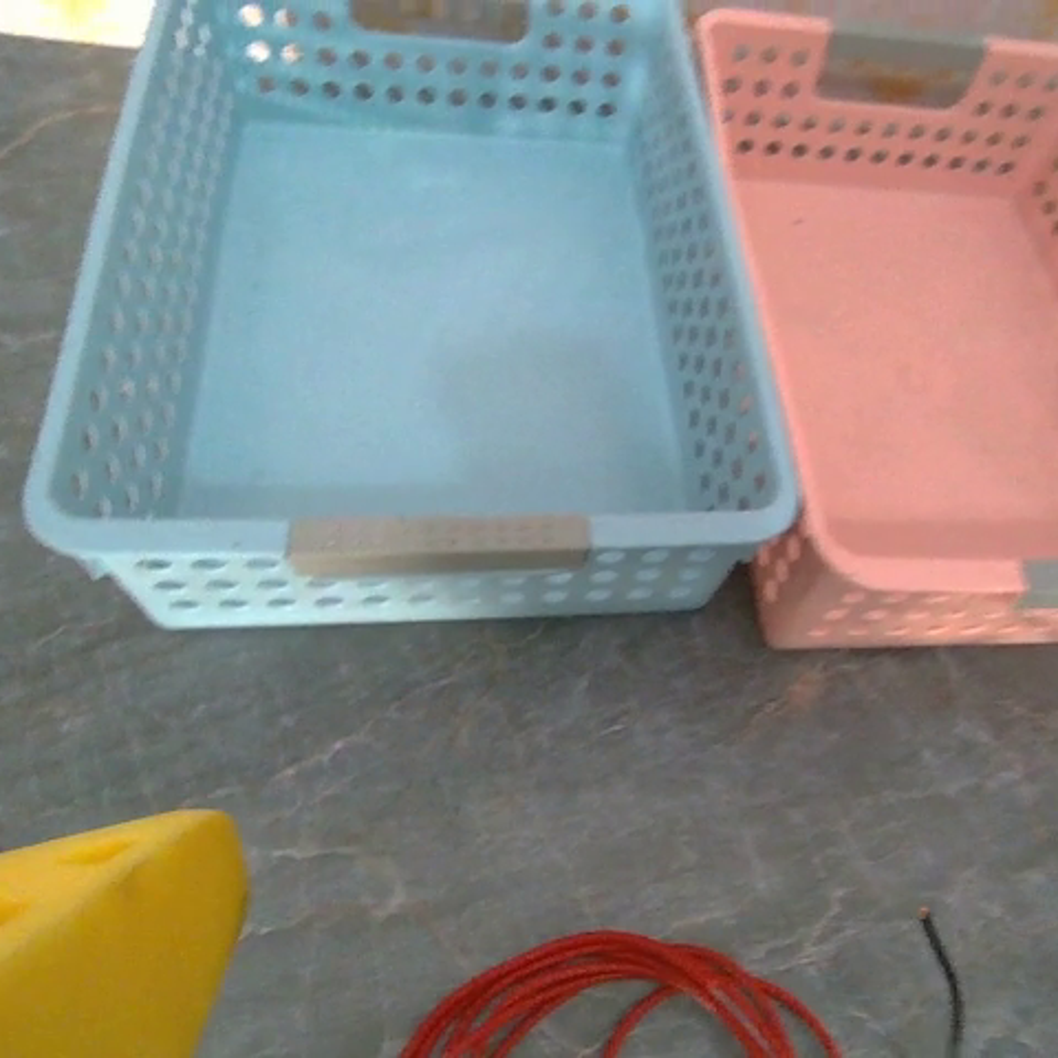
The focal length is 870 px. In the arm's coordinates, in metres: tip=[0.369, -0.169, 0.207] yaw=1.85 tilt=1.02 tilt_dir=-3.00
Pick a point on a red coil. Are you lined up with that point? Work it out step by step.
Red coil: at (627, 1003)
Spot straight below the gripper: (518, 986)
Gap right in the image ≈ 0.033 m
Gap up in the image ≈ -0.004 m
Image right, in the arm's axes = (cos(yaw), sin(yaw)) = (cos(1.85), sin(1.85)) = (-0.276, 0.961)
Image up, in the arm's axes = (-sin(yaw), cos(yaw)) = (-0.961, -0.276)
Move = gap right * image right + gap up * image up = 0.033 * (-0.276, 0.961) + (-0.004) * (-0.961, -0.276) = (-0.005, 0.033) m
New position = tip + move = (0.369, -0.169) + (-0.005, 0.033) = (0.364, -0.136) m
Distance to move = sqrt((-0.005)^2 + 0.033^2) = 0.033 m
Lined up (within 0.02 m)? 0.033 >= 0.02, so no
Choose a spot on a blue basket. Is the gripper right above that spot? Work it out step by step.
Blue basket: at (428, 536)
Spot straight below the gripper: (518, 986)
Gap right in the image ≈ -0.038 m
Gap up in the image ≈ 0.101 m
Image right, in the arm's axes = (cos(yaw), sin(yaw)) = (cos(1.85), sin(1.85)) = (-0.276, 0.961)
Image up, in the arm's axes = (-sin(yaw), cos(yaw)) = (-0.961, -0.276)
Move = gap right * image right + gap up * image up = -0.038 * (-0.276, 0.961) + 0.101 * (-0.961, -0.276) = (-0.087, -0.064) m
New position = tip + move = (0.369, -0.169) + (-0.087, -0.064) = (0.282, -0.233) m
Distance to move = sqrt((-0.087)^2 + (-0.064)^2) = 0.108 m
Lined up (within 0.02 m)? 0.108 >= 0.02, so no
